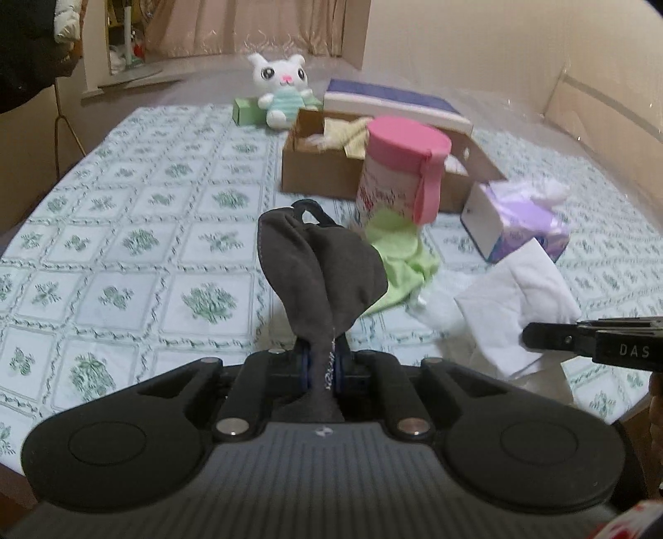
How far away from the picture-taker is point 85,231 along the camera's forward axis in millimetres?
316

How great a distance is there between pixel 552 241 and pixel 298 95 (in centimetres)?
53.3

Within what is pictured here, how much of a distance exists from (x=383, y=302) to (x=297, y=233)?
154 mm

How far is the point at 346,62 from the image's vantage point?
1.54 meters

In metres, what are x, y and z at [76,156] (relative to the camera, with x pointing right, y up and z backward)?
(-1.409, 0.605, -1.258)

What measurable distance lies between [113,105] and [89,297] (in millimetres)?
1501

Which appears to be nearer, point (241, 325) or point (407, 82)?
point (241, 325)

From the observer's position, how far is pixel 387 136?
0.27 metres

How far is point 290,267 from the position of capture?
0.498ft

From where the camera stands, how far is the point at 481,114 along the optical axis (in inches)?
37.79

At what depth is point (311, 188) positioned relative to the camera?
0.41 metres

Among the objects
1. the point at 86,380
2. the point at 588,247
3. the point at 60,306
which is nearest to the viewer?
the point at 86,380

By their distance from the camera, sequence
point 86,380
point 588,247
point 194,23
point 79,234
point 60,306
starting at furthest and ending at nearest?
point 194,23 > point 588,247 > point 79,234 > point 60,306 > point 86,380

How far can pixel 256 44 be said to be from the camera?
66.46 inches

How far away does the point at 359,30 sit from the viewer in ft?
4.09

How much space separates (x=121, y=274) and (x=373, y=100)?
62.1cm

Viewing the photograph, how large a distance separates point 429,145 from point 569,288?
288 millimetres

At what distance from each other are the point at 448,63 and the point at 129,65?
170.6cm

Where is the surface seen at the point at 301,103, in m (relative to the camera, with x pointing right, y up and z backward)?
(-0.048, 0.329, -0.576)

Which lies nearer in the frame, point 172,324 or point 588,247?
point 172,324

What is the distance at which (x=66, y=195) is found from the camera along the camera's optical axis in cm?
36.1

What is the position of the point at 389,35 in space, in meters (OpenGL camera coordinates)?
(0.308, 1.074, -1.151)
